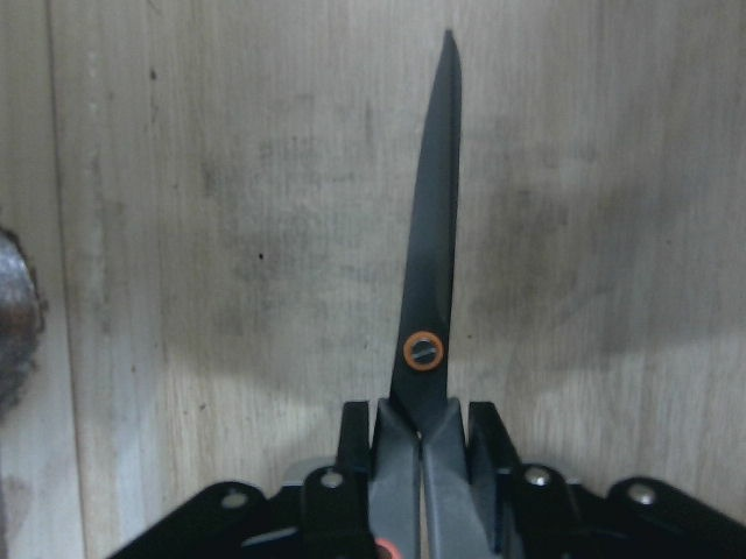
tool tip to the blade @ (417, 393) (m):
0.035
